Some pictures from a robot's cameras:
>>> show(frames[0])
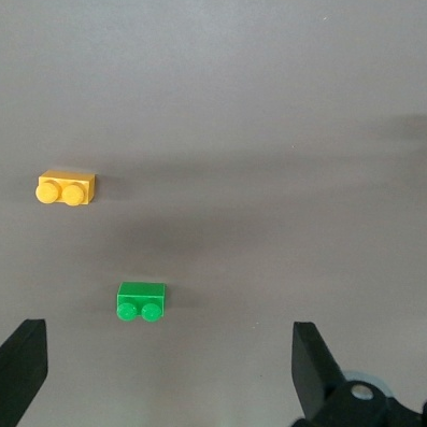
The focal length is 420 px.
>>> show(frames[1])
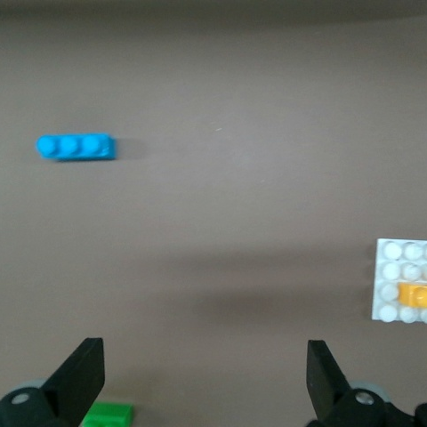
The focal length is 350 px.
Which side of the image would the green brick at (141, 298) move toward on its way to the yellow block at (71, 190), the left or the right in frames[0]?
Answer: Left.
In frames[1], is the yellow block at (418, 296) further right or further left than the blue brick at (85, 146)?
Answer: Right.
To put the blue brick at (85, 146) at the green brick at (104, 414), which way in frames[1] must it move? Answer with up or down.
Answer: Down.
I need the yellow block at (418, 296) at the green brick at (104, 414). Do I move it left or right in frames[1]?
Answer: Left.
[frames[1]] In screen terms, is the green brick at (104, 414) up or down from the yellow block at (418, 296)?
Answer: Down.
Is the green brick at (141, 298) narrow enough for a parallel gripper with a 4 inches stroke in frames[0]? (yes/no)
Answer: Yes.
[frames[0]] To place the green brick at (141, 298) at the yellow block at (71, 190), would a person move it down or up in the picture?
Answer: Up.
